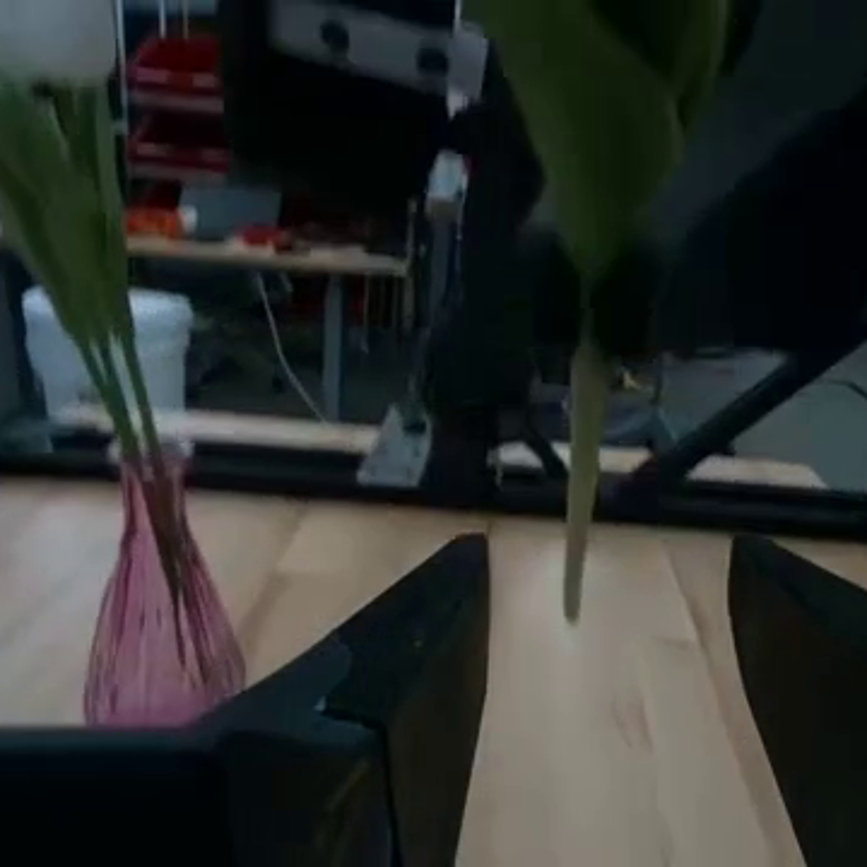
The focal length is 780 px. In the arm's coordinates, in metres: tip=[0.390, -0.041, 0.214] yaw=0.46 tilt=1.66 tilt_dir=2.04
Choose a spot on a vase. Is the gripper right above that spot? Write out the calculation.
Vase: pixel (164, 665)
Going straight down, the gripper lands at: (618, 576)
Offset right in the image ≈ -0.159 m
Offset up in the image ≈ 0.198 m (as if seen from straight overhead; perspective puts the point's pixel below the landing spot)
Image right, in the arm's axes = (cos(yaw), sin(yaw)) = (cos(0.46), sin(0.46)) = (0.896, 0.444)
Image up, in the arm's axes = (-sin(yaw), cos(yaw)) = (-0.444, 0.896)
Move = offset right · image right + offset up · image up = -0.159 · (0.896, 0.444) + 0.198 · (-0.444, 0.896) = (-0.230, 0.107) m
New position = tip + move = (0.390, -0.041) + (-0.230, 0.107) = (0.160, 0.066) m
Length of the move = √((-0.230)² + 0.107²) = 0.254 m
Lined up (within 0.02 m)? 0.254 ≥ 0.02, so no
